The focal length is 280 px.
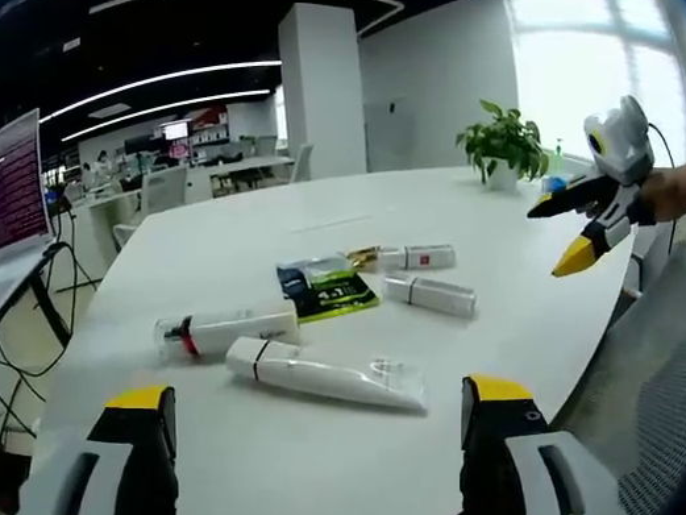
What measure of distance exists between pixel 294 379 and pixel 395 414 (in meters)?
0.094

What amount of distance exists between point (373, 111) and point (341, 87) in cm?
109.4

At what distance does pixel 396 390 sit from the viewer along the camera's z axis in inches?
8.56

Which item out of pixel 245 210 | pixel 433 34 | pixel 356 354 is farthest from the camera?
pixel 433 34

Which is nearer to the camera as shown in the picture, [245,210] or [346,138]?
[245,210]

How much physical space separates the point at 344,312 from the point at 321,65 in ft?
10.674

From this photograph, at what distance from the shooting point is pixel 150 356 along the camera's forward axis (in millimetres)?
261

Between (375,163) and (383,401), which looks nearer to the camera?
(383,401)

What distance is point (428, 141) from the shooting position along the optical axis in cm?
308.8

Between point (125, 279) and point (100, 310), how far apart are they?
11.3cm

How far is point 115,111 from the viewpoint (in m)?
3.756

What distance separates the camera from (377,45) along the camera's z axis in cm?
326.2

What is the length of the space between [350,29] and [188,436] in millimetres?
3802

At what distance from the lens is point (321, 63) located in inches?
104.15

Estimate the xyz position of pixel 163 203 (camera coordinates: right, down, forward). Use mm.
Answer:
(-1181, -361, 1547)

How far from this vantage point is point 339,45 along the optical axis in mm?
2616

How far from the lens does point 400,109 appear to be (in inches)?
130.73

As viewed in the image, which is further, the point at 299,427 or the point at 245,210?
the point at 245,210

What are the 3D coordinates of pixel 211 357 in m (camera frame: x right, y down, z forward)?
(-0.144, 0.113, 0.271)

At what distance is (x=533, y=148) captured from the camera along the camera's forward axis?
0.803 metres

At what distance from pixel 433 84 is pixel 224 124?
183.86 inches

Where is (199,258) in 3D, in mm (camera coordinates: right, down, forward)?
(-291, 3, 514)

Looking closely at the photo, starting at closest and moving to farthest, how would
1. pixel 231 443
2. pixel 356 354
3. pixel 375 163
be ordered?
pixel 231 443, pixel 356 354, pixel 375 163
